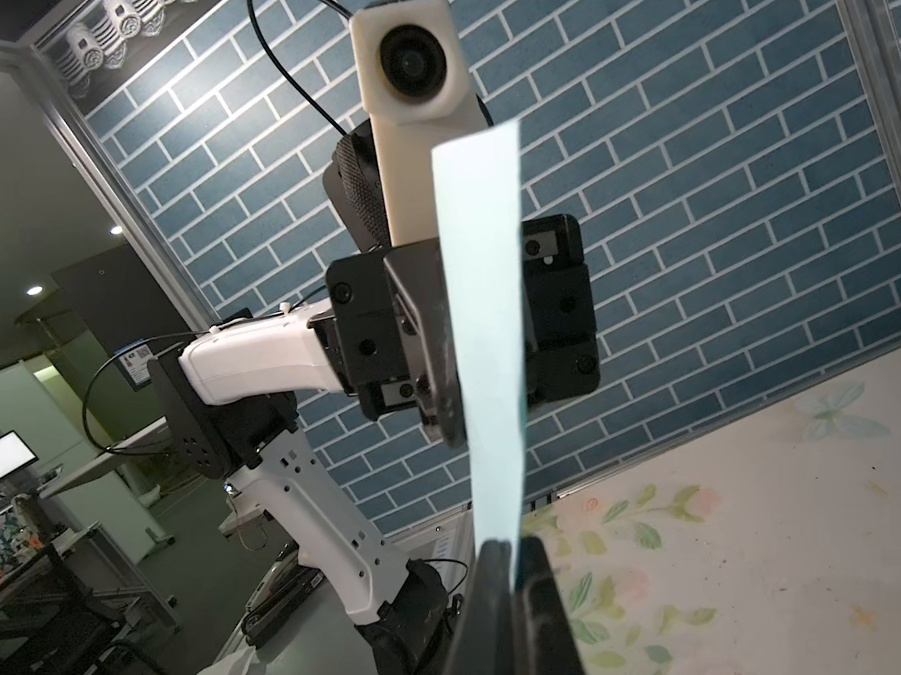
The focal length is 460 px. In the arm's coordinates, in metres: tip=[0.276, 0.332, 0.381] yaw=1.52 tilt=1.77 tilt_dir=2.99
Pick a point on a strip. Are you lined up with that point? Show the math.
Strip: at (481, 298)
Where the gripper would land if it went straight down: (503, 556)
Offset right in the picture ~ 0.020 m, ignoring height (the point only appears left of the landing spot because of the viewpoint)
Offset up in the picture ~ -0.004 m
Picture right, in the arm's axes = (cos(yaw), sin(yaw)) = (cos(1.52), sin(1.52)) = (0.051, 0.999)
Picture up, in the arm's axes = (-sin(yaw), cos(yaw)) = (-0.999, 0.051)
Move = offset right * picture right + offset up * picture up = 0.020 * (0.051, 0.999) + (-0.004) * (-0.999, 0.051) = (0.005, 0.020) m
Goal = tip + move = (0.276, 0.332) + (0.005, 0.020) = (0.281, 0.352) m
Length of the move = sqrt(0.005**2 + 0.020**2) = 0.021 m
Lined up (within 0.02 m)? 0.021 >= 0.02, so no
